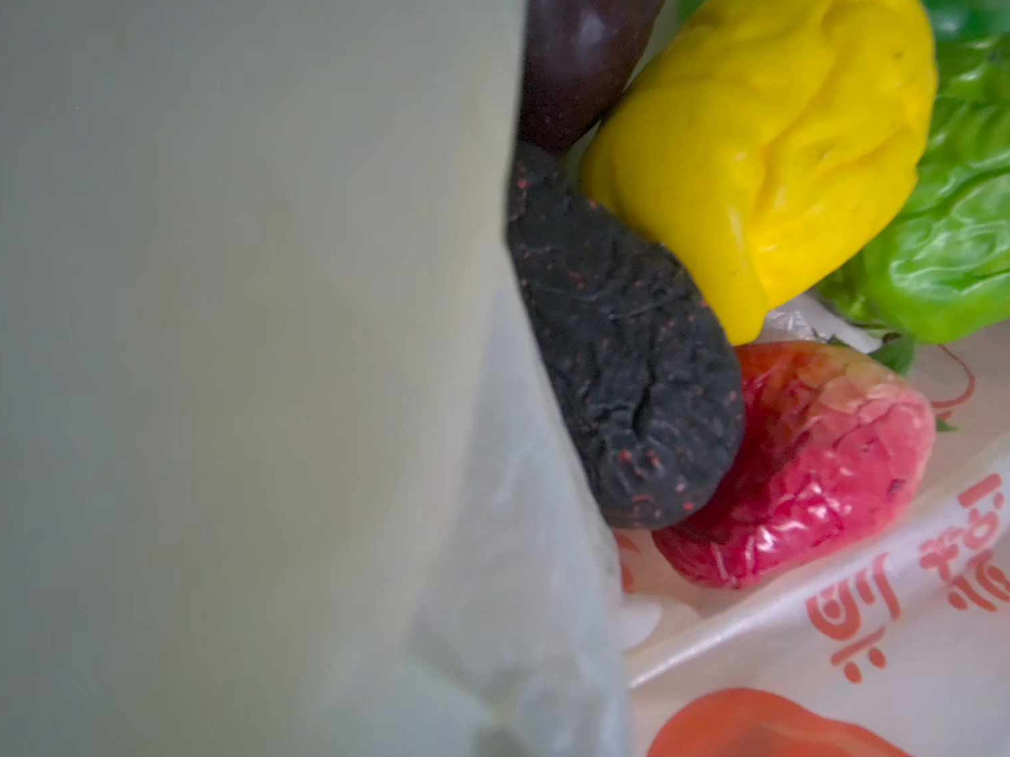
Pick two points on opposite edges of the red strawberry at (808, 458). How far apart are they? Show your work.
Real size ≈ 5.9 cm
Edge pixels: (752, 584), (856, 352)
Apparent size = √((856 - 752)² + (584 - 352)²) = 254 px
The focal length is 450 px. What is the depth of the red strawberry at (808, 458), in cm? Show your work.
Distance = focal length · real size / apparent size = 450 · 5.9 / 254 = 10.5 cm
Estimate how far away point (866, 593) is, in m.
0.130
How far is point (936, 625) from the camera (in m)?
0.132
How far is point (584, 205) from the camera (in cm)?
9.5
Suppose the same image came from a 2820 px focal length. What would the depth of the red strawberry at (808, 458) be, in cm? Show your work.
Distance = focal length · real size / apparent size = 2820 · 5.9 / 254 = 65.5 cm
